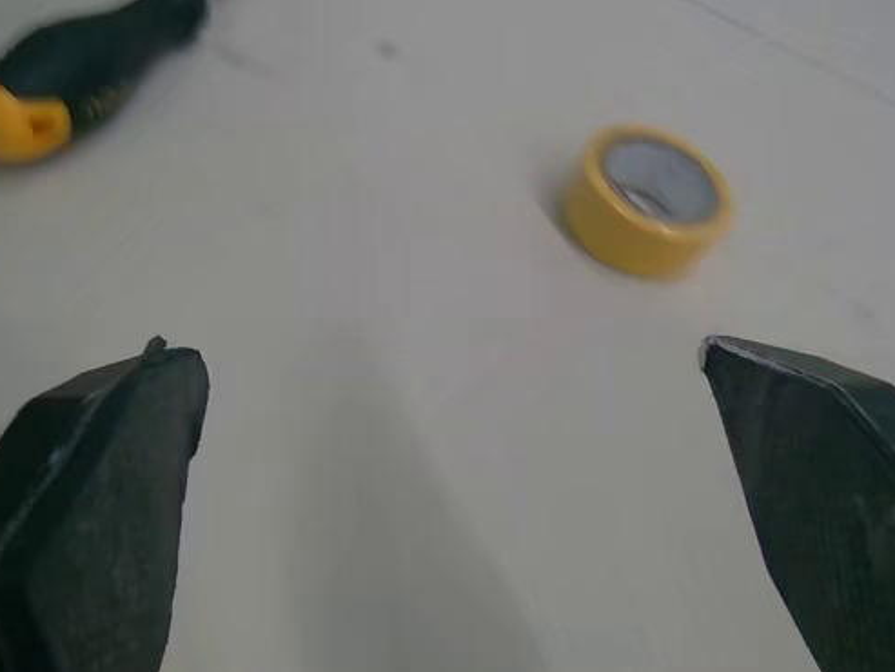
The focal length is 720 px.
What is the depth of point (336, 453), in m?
0.141
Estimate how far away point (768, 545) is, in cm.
8.4
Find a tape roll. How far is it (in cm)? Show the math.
Location: (647, 198)
Opposite edges: (577, 168), (719, 239)
Apparent size = sqrt((719 - 577)^2 + (239 - 168)^2) = 159 px
True size: about 4.4 cm
Distance from the camera = focal length * true size / apparent size = 720 * 4.4 / 159 = 19.9 cm
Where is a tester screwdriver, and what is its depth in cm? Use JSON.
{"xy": [66, 79], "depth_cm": 17.4}
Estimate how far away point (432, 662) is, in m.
0.121
